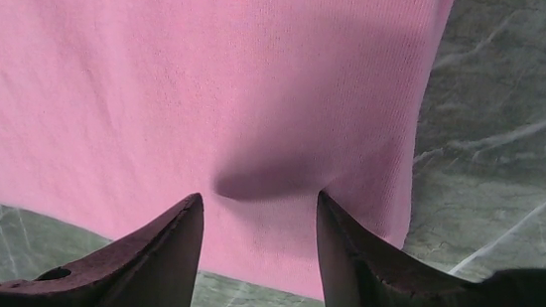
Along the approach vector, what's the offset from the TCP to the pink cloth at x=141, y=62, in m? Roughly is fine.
0.04 metres
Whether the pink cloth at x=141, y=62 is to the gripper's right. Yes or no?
No
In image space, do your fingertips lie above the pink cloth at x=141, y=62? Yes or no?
No
